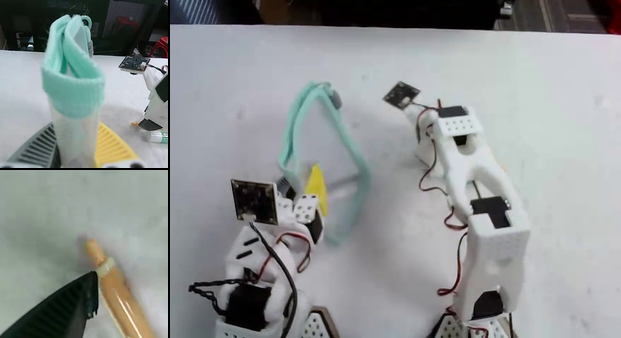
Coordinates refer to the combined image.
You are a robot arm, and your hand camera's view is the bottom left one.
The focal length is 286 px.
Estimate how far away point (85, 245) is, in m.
0.144
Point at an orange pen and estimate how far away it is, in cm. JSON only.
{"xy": [124, 306], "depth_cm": 15.1}
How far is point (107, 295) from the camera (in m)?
0.148
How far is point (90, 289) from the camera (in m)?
0.123
